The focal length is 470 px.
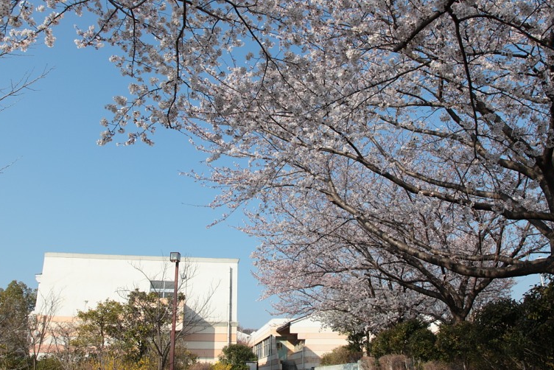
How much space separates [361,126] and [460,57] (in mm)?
1693

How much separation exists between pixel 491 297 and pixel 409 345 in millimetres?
6091

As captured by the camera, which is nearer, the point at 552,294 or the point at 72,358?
the point at 552,294

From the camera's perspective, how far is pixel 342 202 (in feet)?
26.2

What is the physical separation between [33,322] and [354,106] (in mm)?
16200

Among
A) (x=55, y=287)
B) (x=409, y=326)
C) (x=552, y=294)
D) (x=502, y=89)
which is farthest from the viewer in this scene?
(x=55, y=287)

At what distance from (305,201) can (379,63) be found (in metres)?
3.76

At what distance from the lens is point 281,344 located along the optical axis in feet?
146

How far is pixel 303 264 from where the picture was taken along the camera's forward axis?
1214cm

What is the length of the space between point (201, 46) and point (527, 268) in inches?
202

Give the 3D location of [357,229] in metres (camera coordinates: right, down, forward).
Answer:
(1.86, 1.02, 10.92)

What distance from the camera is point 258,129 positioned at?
26.5ft

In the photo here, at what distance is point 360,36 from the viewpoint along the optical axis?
19.9 ft

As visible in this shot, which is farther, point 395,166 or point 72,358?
point 72,358

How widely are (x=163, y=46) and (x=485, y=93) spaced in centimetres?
420

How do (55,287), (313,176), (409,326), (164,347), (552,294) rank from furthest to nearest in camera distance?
(55,287), (164,347), (409,326), (313,176), (552,294)

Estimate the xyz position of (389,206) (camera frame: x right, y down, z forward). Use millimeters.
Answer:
(2371, 438, 10014)

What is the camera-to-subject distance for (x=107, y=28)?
16.9ft

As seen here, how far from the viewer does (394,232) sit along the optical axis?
970 centimetres

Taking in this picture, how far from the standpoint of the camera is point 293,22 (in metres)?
5.17

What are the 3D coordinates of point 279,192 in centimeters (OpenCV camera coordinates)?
(5, 14, 969)

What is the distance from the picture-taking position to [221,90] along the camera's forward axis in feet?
22.2

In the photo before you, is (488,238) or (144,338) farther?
(144,338)
